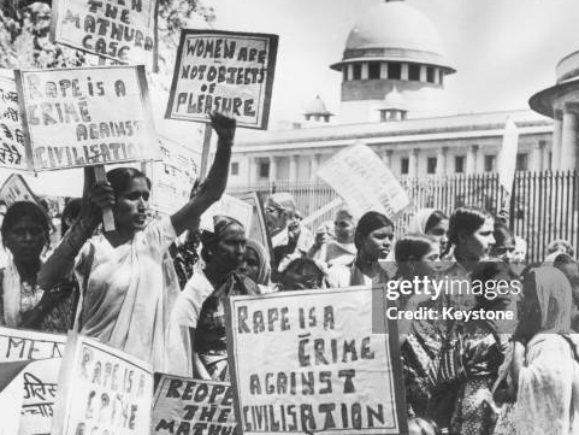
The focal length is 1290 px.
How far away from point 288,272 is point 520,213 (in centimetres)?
322

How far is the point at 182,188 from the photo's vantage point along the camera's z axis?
278 inches

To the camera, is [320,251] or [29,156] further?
[320,251]

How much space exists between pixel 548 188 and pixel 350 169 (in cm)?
206

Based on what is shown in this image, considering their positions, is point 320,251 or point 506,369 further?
point 320,251

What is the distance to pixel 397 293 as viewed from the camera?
20.0 feet

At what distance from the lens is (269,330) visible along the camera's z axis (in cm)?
540

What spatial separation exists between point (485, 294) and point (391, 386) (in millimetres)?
1090

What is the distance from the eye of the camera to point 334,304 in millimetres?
5335

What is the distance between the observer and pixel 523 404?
6180 mm

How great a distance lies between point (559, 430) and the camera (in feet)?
20.1

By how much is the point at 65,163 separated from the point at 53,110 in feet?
0.91

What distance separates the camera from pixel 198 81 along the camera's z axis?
6.49m

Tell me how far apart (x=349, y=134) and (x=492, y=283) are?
1.14 m

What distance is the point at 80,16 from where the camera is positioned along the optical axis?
6445 mm

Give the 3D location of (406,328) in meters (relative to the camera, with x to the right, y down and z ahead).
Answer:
(0.55, 0.52, 6.08)

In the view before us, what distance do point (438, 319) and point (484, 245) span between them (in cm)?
63

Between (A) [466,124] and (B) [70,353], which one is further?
(A) [466,124]

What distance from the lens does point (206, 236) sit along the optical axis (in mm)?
6240

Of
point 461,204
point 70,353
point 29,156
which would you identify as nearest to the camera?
point 70,353

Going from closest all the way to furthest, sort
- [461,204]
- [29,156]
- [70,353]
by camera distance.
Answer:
[70,353] → [29,156] → [461,204]

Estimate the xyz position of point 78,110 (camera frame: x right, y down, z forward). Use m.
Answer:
(-1.01, -0.51, 6.16)

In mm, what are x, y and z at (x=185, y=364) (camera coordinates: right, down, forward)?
(-473, 671, 5879)
